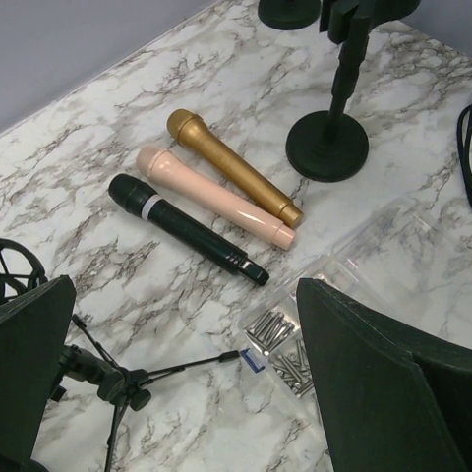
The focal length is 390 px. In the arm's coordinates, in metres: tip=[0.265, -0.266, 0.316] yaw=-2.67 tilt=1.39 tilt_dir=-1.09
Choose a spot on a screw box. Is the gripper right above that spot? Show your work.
Screw box: pixel (280, 349)
Going straight down, the gripper lands at: (223, 394)
Error right in the image: about 0.064 m
Error up in the image: about 0.045 m
Image right, in the arm's axes = (cos(yaw), sin(yaw)) = (cos(-2.67), sin(-2.67)) = (-0.891, -0.454)
Image up, in the arm's axes = (-sin(yaw), cos(yaw)) = (0.454, -0.891)
Move = error right * image right + error up * image up = 0.064 * (-0.891, -0.454) + 0.045 * (0.454, -0.891) = (-0.037, -0.069) m
Target = tip + move = (0.265, -0.266) + (-0.037, -0.069) = (0.228, -0.335) m
Distance to move = sqrt((-0.037)^2 + (-0.069)^2) = 0.078 m
Lined up (within 0.02 m)? 0.078 >= 0.02, so no
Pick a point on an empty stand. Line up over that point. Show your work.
Empty stand: pixel (327, 146)
Going straight down, the gripper lands at: (223, 394)
Error right in the image: about 0.152 m
Error up in the image: about 0.306 m
Image right, in the arm's axes = (cos(yaw), sin(yaw)) = (cos(-2.67), sin(-2.67)) = (-0.891, -0.454)
Image up, in the arm's axes = (-sin(yaw), cos(yaw)) = (0.454, -0.891)
Move = error right * image right + error up * image up = 0.152 * (-0.891, -0.454) + 0.306 * (0.454, -0.891) = (0.003, -0.342) m
Target = tip + move = (0.265, -0.266) + (0.003, -0.342) = (0.268, -0.608) m
Distance to move = sqrt(0.003^2 + (-0.342)^2) = 0.342 m
Lined up before moving (within 0.02 m)? 0.342 >= 0.02, so no
